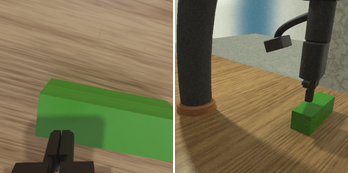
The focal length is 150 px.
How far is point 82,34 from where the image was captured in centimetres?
14.2

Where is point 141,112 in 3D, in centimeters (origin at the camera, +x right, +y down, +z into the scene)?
(4.5, 2.2, 12.6)

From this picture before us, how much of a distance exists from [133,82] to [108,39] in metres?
0.051

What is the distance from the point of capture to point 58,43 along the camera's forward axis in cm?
14.5

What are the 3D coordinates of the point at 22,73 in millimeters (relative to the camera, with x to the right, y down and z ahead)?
(-68, -14, 156)

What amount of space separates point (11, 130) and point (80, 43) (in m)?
0.134

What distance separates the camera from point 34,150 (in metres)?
0.193

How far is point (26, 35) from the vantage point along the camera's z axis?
0.467ft

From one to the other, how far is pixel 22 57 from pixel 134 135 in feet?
0.426

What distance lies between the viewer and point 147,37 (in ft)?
0.468

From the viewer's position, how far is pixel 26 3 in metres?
0.133

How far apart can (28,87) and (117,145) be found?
0.108 m

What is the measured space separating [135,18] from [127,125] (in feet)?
0.311

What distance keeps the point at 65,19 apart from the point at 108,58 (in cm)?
5.5

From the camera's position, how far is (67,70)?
0.506 feet

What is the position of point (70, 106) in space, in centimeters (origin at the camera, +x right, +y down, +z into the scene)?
(-1.3, 1.6, 12.2)

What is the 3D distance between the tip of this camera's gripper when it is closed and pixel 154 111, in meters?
0.082

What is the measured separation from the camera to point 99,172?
20.4 cm

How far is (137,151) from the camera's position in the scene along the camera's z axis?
0.452 ft
